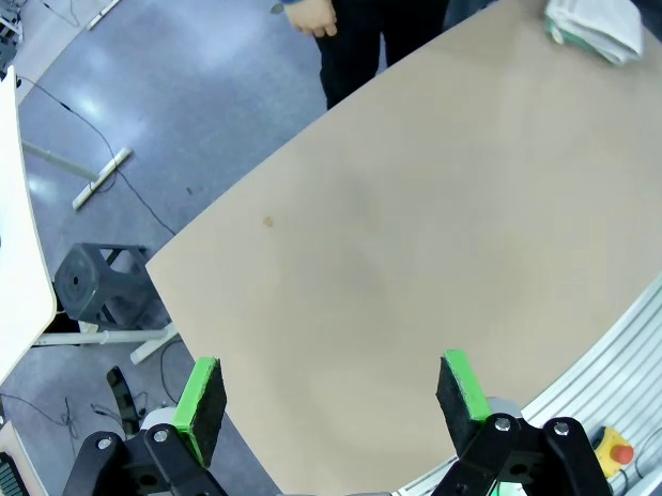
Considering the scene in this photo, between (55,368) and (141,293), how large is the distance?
928 millimetres

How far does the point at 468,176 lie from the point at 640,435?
0.670 meters

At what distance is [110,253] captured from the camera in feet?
5.369

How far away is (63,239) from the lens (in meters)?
1.917

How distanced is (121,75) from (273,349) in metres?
2.267

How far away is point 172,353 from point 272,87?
1.338m

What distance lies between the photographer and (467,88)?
2.065ft

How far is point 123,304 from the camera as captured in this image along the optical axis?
1.689 meters

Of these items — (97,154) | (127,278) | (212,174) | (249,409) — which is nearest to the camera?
(249,409)

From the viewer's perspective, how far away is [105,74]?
82.26 inches

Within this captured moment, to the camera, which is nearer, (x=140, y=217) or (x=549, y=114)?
(x=549, y=114)

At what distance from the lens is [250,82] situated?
1.793 meters

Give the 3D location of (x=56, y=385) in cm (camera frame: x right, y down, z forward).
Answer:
(-161.5, 79.6, 176.7)

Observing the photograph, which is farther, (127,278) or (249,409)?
(127,278)

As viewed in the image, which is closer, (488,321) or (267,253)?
(488,321)

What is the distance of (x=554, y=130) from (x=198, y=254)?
682mm

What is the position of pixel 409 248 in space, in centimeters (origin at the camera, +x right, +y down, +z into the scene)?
(12.4, 0.1, 60.6)

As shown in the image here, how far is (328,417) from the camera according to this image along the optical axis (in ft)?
1.926

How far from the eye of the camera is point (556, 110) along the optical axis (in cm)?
58.6

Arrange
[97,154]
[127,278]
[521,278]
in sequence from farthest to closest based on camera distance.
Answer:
[97,154], [127,278], [521,278]

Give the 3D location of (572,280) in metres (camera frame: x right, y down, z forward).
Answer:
(0.387, 0.050, 0.537)

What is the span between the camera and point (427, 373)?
567mm

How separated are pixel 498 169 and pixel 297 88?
1.362 m
